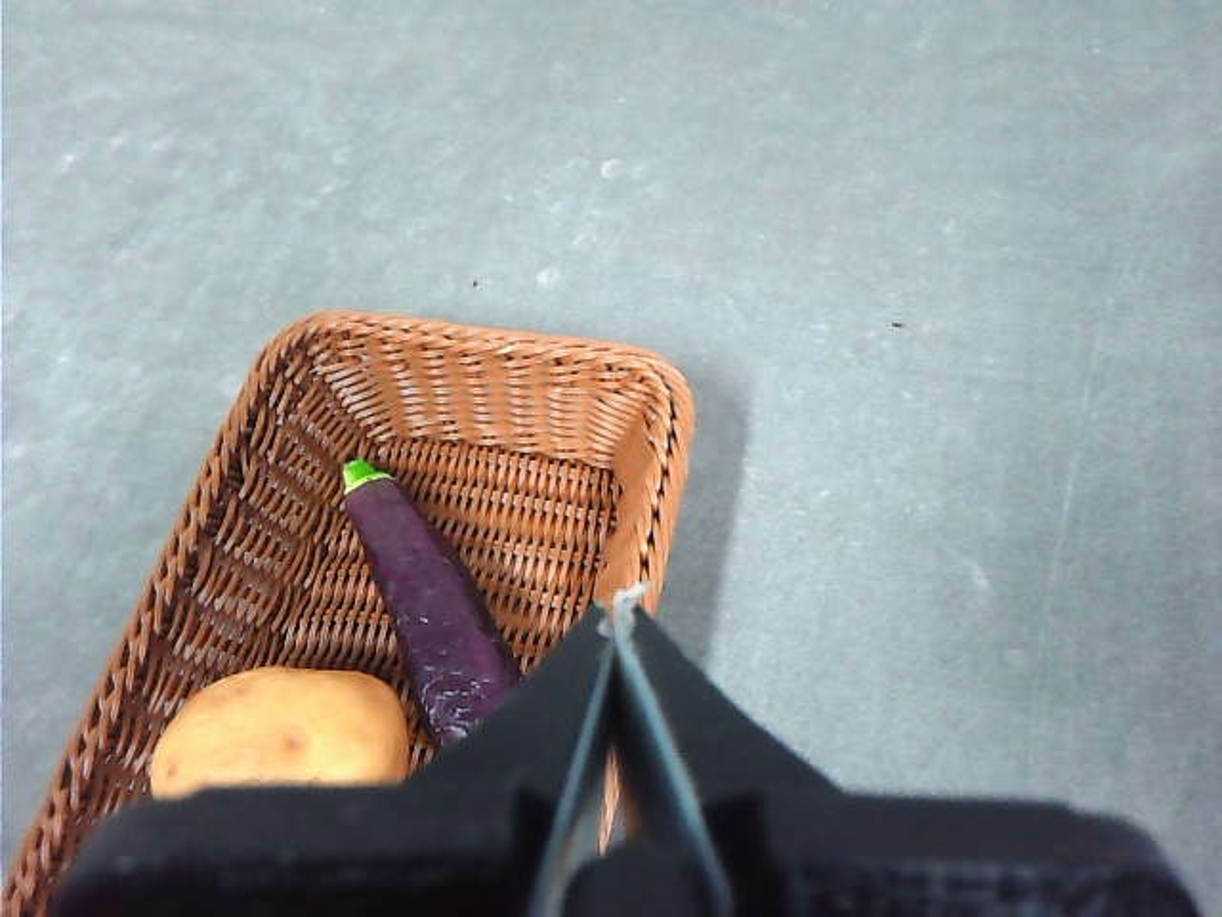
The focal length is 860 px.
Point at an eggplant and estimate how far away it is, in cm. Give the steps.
Location: (430, 602)
Edge pixels: (388, 608), (469, 573)
Size in pixels = sqrt((469 - 388)^2 + (608 - 573)^2) = 88 px
Real size: about 3.3 cm
Distance from the camera = focal length * real size / size in pixels = 860 * 3.3 / 88 = 32.2 cm
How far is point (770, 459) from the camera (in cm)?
40.4
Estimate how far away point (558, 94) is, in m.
0.532
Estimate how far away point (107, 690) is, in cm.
31.3
